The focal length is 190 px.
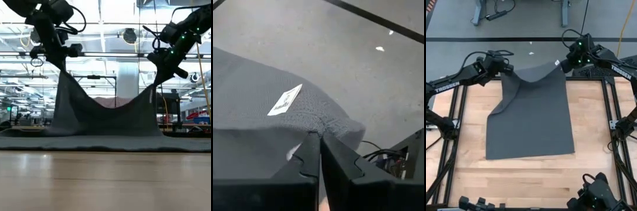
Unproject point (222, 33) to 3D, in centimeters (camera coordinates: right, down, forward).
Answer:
(-80.5, -60.3, 153.6)

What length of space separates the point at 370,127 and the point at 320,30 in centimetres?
83.6

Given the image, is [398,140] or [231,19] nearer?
[398,140]

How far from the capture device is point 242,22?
1578 mm

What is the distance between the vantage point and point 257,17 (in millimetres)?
1586

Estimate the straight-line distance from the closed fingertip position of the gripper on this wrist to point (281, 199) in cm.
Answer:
7.5

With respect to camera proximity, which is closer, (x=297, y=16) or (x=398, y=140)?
(x=398, y=140)

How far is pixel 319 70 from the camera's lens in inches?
52.79

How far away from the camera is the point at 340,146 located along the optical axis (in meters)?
0.09

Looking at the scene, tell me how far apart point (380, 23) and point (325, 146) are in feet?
5.25

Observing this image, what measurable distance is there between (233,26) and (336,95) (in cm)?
107.6

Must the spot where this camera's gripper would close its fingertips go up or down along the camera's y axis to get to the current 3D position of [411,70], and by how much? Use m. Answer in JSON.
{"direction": "up", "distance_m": 0.250}

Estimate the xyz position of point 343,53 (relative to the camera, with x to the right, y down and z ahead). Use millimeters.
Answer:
(176, -378, 1390)

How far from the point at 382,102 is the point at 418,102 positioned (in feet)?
0.70

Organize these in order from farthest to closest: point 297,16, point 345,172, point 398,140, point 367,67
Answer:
point 297,16 → point 367,67 → point 398,140 → point 345,172

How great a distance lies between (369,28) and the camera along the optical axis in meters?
1.47

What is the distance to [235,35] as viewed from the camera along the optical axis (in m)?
1.52

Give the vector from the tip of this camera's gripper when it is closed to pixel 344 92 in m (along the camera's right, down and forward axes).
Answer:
(0.161, -0.105, 1.155)

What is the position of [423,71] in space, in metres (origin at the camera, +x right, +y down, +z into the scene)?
(0.687, -0.225, 1.297)

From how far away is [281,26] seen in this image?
5.012 ft

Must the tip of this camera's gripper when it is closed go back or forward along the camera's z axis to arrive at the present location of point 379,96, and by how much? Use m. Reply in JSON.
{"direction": "forward", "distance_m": 1.132}

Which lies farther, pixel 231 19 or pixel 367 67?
pixel 231 19

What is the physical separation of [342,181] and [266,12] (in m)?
1.81

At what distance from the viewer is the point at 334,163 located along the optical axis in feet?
0.25

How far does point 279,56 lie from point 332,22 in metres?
0.51

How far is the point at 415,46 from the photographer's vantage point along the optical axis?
1376mm

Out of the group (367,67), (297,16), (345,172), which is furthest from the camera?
(297,16)
